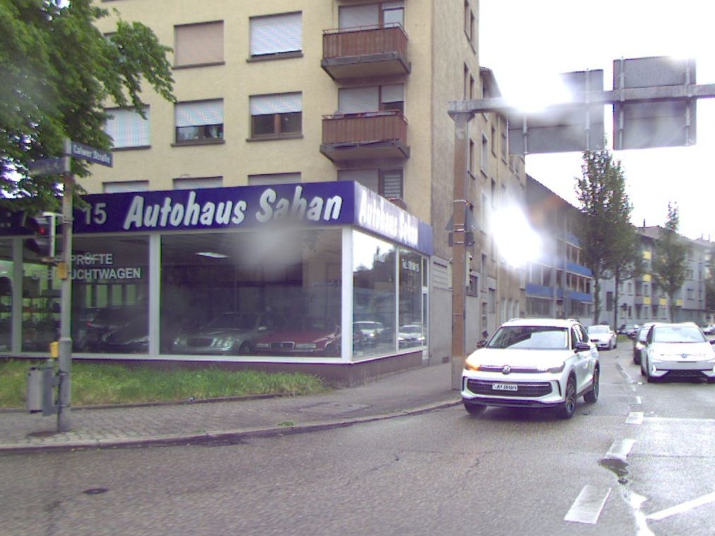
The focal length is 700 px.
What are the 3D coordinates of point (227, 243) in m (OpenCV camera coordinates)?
(-3.99, -0.71, 22.08)

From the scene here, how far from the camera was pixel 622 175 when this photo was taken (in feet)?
195

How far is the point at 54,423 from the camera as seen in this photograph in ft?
30.0

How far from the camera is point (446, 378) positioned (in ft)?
52.2

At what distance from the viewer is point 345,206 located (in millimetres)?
15545

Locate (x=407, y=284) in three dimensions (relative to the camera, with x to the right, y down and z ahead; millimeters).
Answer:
(1704, 561, 23343)

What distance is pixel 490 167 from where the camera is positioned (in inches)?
1448

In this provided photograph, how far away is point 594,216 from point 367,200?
4056cm

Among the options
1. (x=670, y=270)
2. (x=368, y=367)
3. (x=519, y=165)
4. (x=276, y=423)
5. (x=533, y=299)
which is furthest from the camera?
(x=670, y=270)

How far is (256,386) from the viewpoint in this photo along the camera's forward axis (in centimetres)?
1334

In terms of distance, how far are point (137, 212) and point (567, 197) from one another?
144 ft

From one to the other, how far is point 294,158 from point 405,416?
15.8 metres

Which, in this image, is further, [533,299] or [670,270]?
[670,270]

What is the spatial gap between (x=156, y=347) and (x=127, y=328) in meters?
1.40

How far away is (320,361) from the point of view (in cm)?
1563

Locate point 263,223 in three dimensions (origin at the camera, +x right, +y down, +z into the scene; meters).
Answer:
(-2.21, -1.01, 16.93)

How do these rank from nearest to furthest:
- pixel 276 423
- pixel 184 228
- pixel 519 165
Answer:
pixel 276 423, pixel 184 228, pixel 519 165

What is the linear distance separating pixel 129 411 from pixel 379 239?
10909 mm

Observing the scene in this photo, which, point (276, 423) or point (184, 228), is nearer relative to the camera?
point (276, 423)

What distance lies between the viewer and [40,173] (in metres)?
13.7

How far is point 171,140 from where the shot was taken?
2662cm

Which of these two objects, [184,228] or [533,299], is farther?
[533,299]

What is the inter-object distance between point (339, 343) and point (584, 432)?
7.38 meters
